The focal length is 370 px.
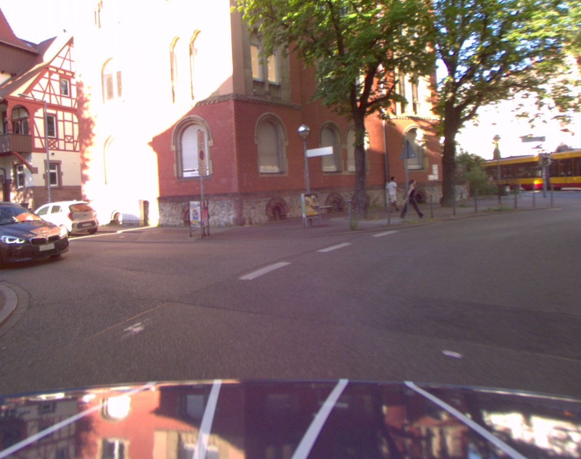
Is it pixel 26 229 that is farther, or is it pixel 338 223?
pixel 338 223

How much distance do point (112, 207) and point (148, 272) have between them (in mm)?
11523

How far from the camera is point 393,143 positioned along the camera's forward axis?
2239cm

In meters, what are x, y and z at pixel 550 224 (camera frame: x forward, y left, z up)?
(14.53, -8.48, 0.26)

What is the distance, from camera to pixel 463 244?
10.6 metres

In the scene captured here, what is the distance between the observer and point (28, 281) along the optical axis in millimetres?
7199

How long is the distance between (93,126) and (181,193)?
6623mm

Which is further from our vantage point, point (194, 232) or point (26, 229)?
point (194, 232)

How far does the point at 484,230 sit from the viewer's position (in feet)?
43.5

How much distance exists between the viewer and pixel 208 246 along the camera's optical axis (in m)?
11.7

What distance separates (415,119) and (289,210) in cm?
1108

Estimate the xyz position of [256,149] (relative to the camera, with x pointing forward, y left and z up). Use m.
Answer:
(15.48, 1.49, 3.37)

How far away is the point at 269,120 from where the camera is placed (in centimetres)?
1619

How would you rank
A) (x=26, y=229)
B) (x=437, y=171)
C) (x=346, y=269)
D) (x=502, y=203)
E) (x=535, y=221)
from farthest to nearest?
1. (x=437, y=171)
2. (x=502, y=203)
3. (x=535, y=221)
4. (x=26, y=229)
5. (x=346, y=269)

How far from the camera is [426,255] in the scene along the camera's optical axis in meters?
9.16

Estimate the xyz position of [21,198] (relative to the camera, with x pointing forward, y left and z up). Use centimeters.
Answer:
(2497, 2041, 220)

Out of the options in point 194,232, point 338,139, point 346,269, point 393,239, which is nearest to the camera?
point 346,269

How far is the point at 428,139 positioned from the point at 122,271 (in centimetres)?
2092

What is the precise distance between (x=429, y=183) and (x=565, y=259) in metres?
16.0

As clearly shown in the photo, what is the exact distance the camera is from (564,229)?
13190mm

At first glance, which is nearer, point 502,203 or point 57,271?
point 57,271

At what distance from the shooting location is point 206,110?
48.6 feet

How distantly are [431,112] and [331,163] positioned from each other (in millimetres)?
6244
